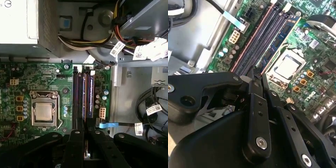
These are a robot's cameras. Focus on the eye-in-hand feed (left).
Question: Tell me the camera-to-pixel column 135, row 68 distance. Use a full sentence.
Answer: Along the camera's viewing axis, pixel column 135, row 68 is 0.270 m out.

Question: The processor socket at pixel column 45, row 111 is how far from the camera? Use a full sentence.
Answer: The z-distance from the camera to the processor socket at pixel column 45, row 111 is 0.245 m.

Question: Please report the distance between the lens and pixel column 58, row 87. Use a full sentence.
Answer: Pixel column 58, row 87 has a depth from the camera of 0.247 m.

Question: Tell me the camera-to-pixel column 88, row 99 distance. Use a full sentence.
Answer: From where the picture was taken, pixel column 88, row 99 is about 0.239 m away.

